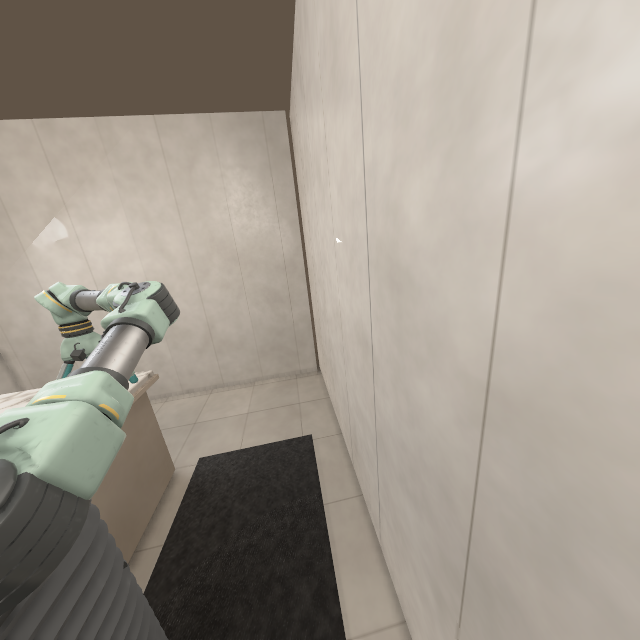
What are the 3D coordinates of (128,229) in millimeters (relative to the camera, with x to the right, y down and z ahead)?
(-1644, -777, 1945)

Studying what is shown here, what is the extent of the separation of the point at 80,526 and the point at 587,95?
1.903 ft

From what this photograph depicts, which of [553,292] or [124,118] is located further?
[124,118]

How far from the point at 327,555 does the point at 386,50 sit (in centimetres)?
164.4

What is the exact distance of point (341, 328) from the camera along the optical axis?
115.5 cm

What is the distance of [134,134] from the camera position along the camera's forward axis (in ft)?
5.855

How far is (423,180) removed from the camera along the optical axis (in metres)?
0.367

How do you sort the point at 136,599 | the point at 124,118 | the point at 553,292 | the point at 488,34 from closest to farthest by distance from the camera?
1. the point at 553,292
2. the point at 488,34
3. the point at 136,599
4. the point at 124,118

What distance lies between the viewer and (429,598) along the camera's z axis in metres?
0.583

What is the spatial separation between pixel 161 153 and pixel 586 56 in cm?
252.1

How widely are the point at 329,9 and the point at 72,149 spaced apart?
2.257 metres

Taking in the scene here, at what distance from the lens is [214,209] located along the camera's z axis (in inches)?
79.02

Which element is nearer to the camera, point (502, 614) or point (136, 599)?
point (502, 614)

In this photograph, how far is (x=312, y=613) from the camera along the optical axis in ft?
2.771

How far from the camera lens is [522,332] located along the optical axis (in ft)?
0.803

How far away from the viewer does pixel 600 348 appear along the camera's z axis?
18.4 centimetres

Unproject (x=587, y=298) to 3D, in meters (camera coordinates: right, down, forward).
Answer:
(0.221, -0.018, 0.188)

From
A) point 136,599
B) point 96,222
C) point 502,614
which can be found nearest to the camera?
point 502,614

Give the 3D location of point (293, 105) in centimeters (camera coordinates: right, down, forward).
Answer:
(-19.4, -156.9, 165.8)

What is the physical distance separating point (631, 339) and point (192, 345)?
262.5 centimetres

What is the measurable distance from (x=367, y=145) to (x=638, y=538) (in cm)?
71.5

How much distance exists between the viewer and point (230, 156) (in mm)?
1922

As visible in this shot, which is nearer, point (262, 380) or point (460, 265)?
point (460, 265)
